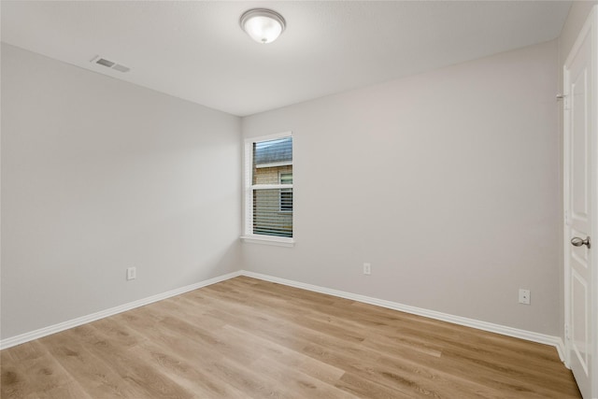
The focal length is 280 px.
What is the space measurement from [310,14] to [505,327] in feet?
10.1

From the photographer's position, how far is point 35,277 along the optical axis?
2.49 meters

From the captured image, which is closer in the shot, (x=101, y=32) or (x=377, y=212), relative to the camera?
(x=101, y=32)

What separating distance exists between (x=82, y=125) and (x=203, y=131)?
4.76 ft

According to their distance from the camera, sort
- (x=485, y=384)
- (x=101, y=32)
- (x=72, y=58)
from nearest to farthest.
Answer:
1. (x=485, y=384)
2. (x=101, y=32)
3. (x=72, y=58)

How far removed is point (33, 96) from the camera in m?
2.51

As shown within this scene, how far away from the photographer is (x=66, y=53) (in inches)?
100.0

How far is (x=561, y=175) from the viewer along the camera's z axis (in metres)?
2.25

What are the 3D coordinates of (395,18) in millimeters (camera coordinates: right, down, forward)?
(721, -1352, 2078)

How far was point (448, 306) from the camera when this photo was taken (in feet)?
9.08

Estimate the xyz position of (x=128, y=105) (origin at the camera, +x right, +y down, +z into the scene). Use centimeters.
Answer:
(-195, -108, 318)

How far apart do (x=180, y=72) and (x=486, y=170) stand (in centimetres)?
319

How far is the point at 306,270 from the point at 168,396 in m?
2.29

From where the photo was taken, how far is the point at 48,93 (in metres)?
2.59

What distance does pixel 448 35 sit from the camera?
2.28m

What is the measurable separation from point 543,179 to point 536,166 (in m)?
0.12

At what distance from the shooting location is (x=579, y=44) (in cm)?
166

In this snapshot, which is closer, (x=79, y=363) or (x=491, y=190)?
(x=79, y=363)

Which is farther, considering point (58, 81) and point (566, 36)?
point (58, 81)

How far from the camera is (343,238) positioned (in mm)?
3494

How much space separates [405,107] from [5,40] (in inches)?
145

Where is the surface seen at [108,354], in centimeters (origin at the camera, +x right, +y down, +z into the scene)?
(-150, 123, 220)

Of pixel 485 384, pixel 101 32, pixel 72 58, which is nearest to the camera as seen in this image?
pixel 485 384
